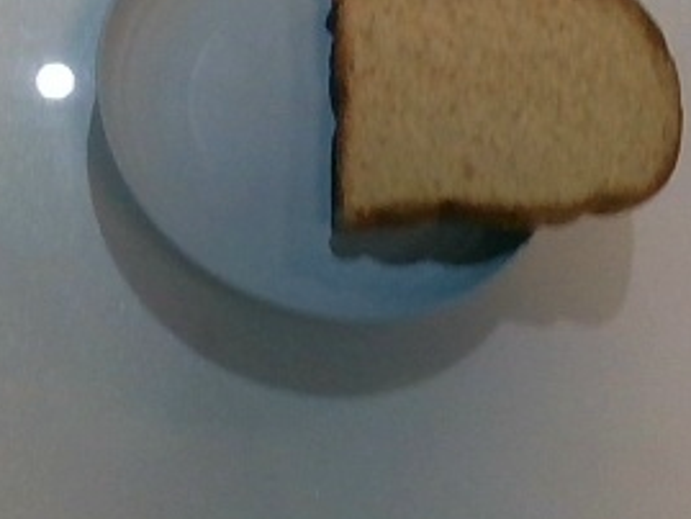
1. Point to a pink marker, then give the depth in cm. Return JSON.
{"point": null, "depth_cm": null}
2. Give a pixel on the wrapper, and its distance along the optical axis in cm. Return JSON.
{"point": null, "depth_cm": null}
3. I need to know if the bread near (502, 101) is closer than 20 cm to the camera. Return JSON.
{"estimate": false}
